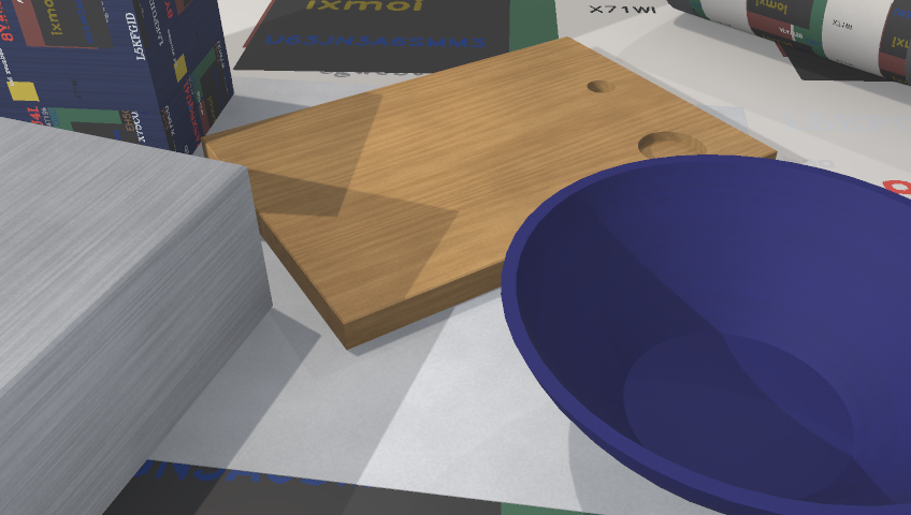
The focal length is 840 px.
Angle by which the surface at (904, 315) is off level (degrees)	52
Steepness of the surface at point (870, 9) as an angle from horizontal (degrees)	86
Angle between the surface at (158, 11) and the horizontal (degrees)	90
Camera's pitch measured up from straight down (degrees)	52
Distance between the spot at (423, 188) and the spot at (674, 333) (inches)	4
